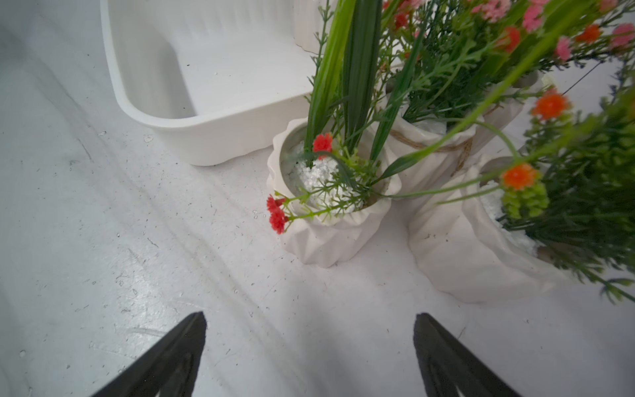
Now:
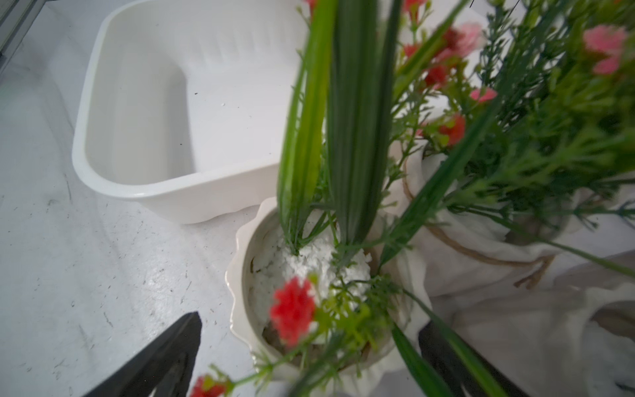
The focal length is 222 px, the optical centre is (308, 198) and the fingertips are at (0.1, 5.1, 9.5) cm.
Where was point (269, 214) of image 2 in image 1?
[296, 128]
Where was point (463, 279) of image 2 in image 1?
[417, 172]
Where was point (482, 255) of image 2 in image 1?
[427, 146]
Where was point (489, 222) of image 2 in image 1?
[429, 122]
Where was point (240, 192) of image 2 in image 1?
[249, 133]
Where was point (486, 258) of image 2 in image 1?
[429, 147]
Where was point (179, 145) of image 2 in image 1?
[182, 108]
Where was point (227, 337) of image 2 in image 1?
[253, 242]
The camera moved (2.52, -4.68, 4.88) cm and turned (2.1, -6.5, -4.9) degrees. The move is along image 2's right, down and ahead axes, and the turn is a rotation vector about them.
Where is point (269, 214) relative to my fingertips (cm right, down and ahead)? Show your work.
Match in image 1: (296, 128)
Lens distortion: small, but non-square pixels can throw off triangulation
Depth ≈ 10.2 cm
Right of the camera = (x − centre x) × depth / focal length = (269 − 308) × 10.2 / 222 = -1.8 cm
Down from the camera = (y − centre y) × depth / focal length = (214 − 198) × 10.2 / 222 = 0.7 cm
Offset = (right, down, depth) − fingertips = (-1.8, 0.7, 10.2) − (0.1, 5.1, 9.5) = (-1.9, -4.4, 0.7) cm
Would closing now pinch that exact spot? no
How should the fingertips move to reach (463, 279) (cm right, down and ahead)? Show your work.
Match in image 1: (417, 172)
Lens distortion: small, but non-square pixels can throw off triangulation
Depth ≈ 12.2 cm
Right of the camera ≈ 8.5 cm
Down from the camera ≈ 4.2 cm
Offset = (right, down, depth) − fingertips = (8.5, 4.2, 12.2) − (0.1, 5.1, 9.5) = (8.4, -0.9, 2.7) cm
Would closing now pinch that exact spot? no
